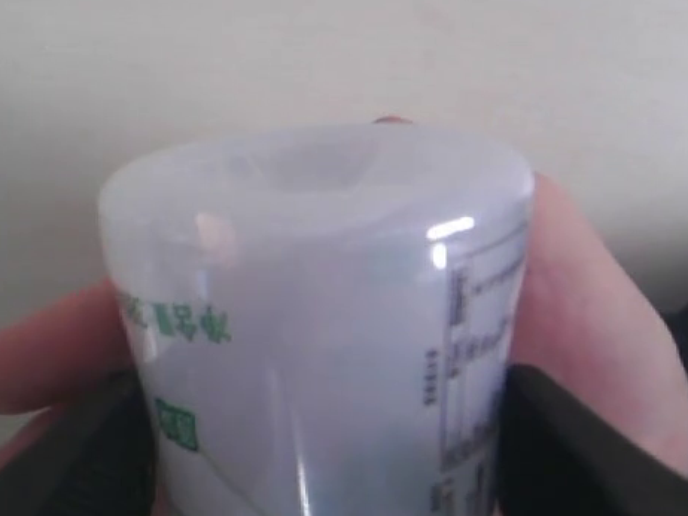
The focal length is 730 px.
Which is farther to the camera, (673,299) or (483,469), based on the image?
(673,299)

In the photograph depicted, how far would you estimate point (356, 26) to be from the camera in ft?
0.69

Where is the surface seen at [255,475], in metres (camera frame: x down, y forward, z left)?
(0.026, 0.090, 0.011)

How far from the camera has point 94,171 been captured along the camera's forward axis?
0.20 metres

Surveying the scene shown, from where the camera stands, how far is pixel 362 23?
0.21 meters

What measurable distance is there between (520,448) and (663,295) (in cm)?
17.1

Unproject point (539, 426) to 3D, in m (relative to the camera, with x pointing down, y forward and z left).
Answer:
(0.022, 0.101, -0.026)

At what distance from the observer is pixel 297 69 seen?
0.21 m

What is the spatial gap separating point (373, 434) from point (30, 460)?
41 millimetres

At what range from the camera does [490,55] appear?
223 mm

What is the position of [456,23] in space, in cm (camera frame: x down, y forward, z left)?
(-7.0, 21.9, -3.4)

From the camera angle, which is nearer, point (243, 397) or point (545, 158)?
point (243, 397)

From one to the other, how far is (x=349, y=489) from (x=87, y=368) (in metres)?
0.06

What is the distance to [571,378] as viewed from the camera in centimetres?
15.8

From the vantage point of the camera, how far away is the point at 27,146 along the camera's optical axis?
19.8 centimetres

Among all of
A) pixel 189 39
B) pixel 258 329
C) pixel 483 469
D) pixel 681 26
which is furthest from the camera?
pixel 681 26

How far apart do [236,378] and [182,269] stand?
0.046 feet

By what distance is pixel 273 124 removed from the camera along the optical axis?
213mm

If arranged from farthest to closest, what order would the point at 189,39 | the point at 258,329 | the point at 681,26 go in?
the point at 681,26
the point at 189,39
the point at 258,329

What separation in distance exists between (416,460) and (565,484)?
0.02m

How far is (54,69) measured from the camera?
0.20 meters

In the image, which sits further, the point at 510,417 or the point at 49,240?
the point at 49,240
